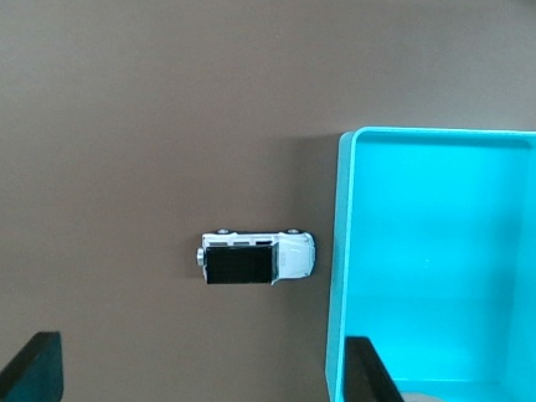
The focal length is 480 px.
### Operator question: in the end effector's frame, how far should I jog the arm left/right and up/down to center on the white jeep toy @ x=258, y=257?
3.5cm to the right / 7.4cm down

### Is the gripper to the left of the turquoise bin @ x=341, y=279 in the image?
yep

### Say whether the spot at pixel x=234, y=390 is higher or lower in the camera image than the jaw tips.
lower

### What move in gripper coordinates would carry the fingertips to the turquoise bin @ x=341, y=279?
11.6cm to the right / 8.5cm down / 30.3cm forward

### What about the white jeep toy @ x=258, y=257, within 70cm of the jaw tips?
yep

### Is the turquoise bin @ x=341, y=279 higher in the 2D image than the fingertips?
yep

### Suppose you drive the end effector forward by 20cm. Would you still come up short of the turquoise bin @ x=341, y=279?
yep

